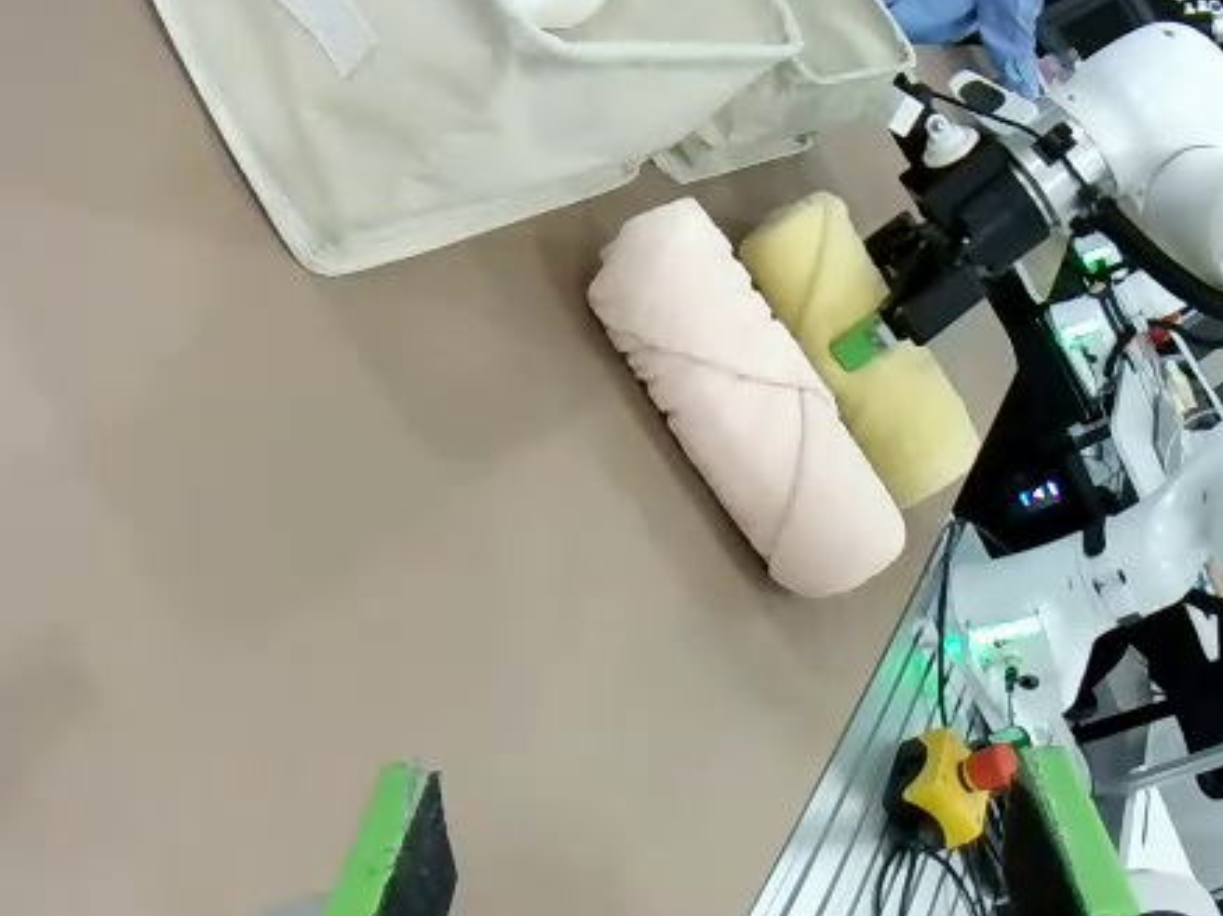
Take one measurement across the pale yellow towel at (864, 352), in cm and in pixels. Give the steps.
Real size ≈ 20.9 cm
Edge pixels: (781, 214), (945, 487)
Size in the image = √((945 − 781)² + (487 − 214)²) = 318 px
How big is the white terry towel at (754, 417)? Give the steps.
Real size ≈ 21.2 cm
Edge pixels: (626, 224), (864, 582)
Size in the image = √((864 − 626)² + (582 − 224)²) = 430 px
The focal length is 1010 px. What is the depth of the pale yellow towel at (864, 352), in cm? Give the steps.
Depth = focal length × real size / size in the image = 1010 × 20.9 / 318 = 66.4 cm
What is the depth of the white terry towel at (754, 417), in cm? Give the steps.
Depth = focal length × real size / size in the image = 1010 × 21.2 / 430 = 49.8 cm
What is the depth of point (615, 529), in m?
0.457
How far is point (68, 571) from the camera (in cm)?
25.3
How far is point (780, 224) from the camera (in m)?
0.633
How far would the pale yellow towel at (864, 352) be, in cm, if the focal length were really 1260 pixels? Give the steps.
Depth = focal length × real size / size in the image = 1260 × 20.9 / 318 = 82.8 cm
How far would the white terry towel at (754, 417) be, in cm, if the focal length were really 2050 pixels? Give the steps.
Depth = focal length × real size / size in the image = 2050 × 21.2 / 430 = 101.1 cm
